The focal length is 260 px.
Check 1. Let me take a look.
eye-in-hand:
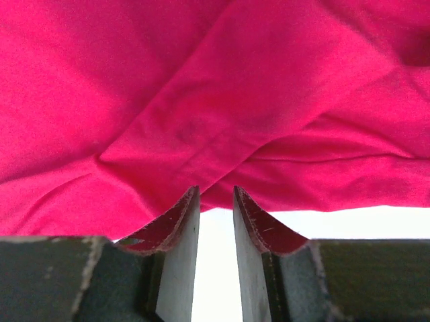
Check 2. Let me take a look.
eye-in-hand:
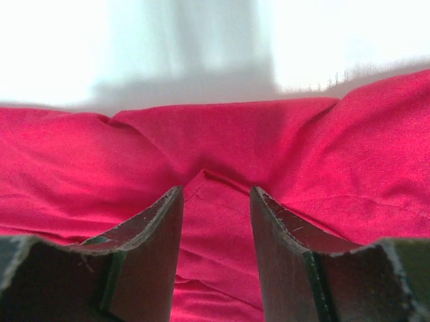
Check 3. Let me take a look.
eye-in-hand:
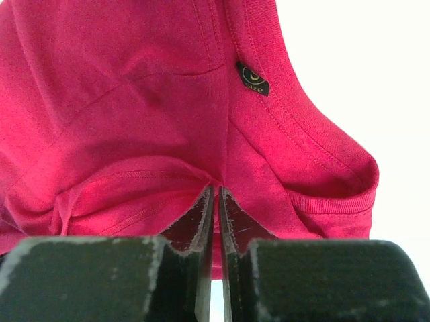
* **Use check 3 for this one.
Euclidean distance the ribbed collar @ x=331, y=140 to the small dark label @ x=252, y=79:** 5.8 cm.
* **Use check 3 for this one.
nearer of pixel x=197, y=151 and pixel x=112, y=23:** Pixel x=112, y=23.
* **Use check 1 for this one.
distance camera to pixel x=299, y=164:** 15.1 cm.
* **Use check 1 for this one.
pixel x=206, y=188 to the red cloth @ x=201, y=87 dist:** 6.8 cm.
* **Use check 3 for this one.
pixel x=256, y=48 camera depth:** 13.3 cm.
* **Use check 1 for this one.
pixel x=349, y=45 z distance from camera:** 10.9 cm.
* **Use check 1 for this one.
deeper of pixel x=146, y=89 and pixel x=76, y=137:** Pixel x=76, y=137.
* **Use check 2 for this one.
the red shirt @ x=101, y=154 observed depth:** 19.4 cm.
